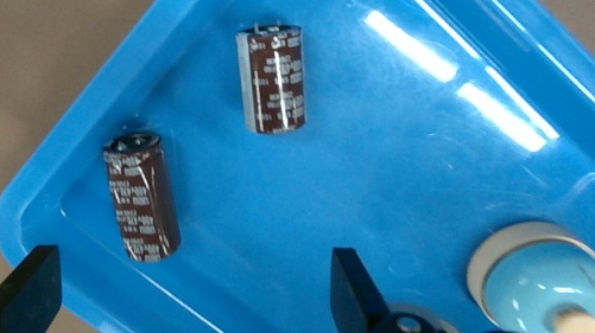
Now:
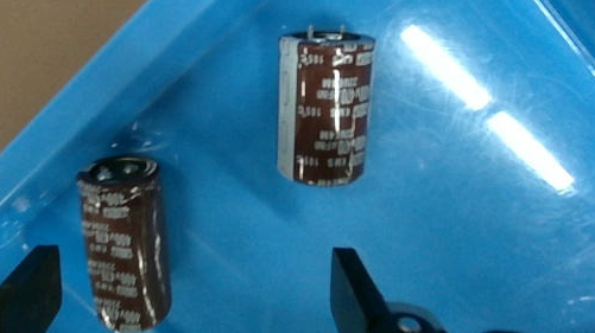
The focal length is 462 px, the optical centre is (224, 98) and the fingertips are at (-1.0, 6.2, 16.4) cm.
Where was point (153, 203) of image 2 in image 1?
[159, 162]
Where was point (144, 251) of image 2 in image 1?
[156, 200]
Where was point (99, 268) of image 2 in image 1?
[124, 215]
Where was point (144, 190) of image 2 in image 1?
[151, 153]
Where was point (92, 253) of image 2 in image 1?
[118, 204]
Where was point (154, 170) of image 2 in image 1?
[157, 140]
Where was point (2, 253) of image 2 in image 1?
[47, 219]
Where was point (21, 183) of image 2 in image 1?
[59, 163]
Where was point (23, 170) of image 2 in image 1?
[59, 153]
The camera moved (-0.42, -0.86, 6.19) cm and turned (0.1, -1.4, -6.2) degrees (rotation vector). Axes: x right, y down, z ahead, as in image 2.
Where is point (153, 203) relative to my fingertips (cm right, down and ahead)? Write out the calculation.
Same point in image 1: (159, 162)
Lens distortion: small
Corrected for the turn = (159, 162) rotated by (-0.1, 1.4, 6.2) degrees = (164, 156)
Parallax in y = 156 - 203 = -47 px
Pixels from centre = 156 - 98 = 58 px
Depth = (focal length * move down - pixels from centre * move ahead) / parallax = (462 * (-0.86) - 58 * 6.19) / (-47) = (-397.32 - 359.02) / (-47) = -756.34 / (-47) = 16.1 cm
Right of the camera = (x - centre x) * depth / focal length = (153 - 224) * 16.1 / 462 = -2.5 cm
Down from the camera = (y - centre y) * depth / focal length = (203 - 98) * 16.1 / 462 = 3.7 cm
From the fingertips = (right, down, depth) - fingertips = (-2.5, 3.7, 16.1) - (-1.0, 6.2, 16.4) = (-1.5, -2.5, -0.3) cm
Would closing now pinch that exact spot? no
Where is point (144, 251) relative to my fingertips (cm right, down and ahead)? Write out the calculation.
Same point in image 1: (156, 200)
Lens distortion: small
Corrected for the turn = (156, 200) rotated by (-0.1, 1.4, 6.2) degrees = (157, 193)
Parallax in y = 193 - 251 = -58 px
Pixels from centre = 193 - 98 = 95 px
Depth = (focal length * move down - pixels from centre * move ahead) / parallax = (462 * (-0.86) - 95 * 6.19) / (-58) = (-397.32 - 588.05) / (-58) = -985.37 / (-58) = 17.0 cm
Right of the camera = (x - centre x) * depth / focal length = (144 - 224) * 17.0 / 462 = -2.9 cm
Down from the camera = (y - centre y) * depth / focal length = (251 - 98) * 17.0 / 462 = 5.6 cm
From the fingertips = (right, down, depth) - fingertips = (-2.9, 5.6, 17.0) - (-1.0, 6.2, 16.4) = (-1.9, -0.6, 0.6) cm
Would closing now pinch that exact spot? maybe
